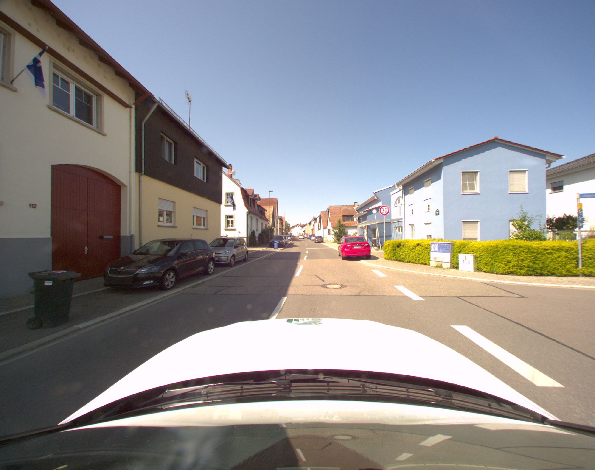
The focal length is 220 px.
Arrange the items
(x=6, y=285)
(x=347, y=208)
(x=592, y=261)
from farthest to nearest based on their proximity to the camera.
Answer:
1. (x=347, y=208)
2. (x=592, y=261)
3. (x=6, y=285)

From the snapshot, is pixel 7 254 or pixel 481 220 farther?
pixel 481 220

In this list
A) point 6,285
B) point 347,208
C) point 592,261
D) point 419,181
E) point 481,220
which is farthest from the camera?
point 347,208

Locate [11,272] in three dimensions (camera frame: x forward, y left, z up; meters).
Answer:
(5.34, 6.96, -0.93)

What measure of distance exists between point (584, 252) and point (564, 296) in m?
3.60

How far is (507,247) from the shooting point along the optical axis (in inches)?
307

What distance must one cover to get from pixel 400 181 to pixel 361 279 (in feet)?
39.6

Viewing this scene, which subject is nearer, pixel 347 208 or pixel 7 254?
pixel 7 254

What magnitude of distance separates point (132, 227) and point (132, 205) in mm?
888

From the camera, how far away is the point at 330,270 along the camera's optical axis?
9.72 m

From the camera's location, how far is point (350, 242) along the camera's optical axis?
43.5 ft

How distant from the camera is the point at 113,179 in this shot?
334 inches

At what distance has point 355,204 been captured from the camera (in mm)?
46562

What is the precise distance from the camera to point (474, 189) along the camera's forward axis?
12.8 meters

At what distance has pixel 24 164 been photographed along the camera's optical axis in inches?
221

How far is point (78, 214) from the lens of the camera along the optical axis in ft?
23.7

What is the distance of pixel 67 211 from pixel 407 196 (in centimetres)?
1929

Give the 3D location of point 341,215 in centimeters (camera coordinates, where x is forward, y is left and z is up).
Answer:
(4669, -842, 377)

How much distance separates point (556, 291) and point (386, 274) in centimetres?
444

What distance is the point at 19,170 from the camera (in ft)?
18.2

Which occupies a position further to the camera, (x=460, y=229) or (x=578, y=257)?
(x=460, y=229)

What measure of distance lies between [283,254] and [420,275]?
12777 mm

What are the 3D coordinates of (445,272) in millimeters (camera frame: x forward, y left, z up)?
(8631, -5564, -1499)
